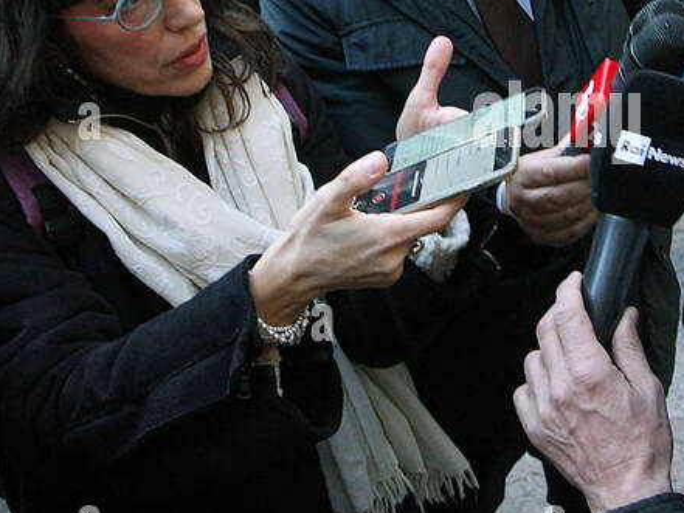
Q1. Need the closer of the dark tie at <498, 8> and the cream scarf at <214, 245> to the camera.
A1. cream scarf

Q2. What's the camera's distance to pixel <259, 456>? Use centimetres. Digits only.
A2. 106.7

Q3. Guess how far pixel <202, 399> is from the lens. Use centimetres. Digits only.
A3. 103.3

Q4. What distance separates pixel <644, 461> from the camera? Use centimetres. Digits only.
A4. 86.7

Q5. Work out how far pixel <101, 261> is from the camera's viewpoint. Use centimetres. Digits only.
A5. 116.0

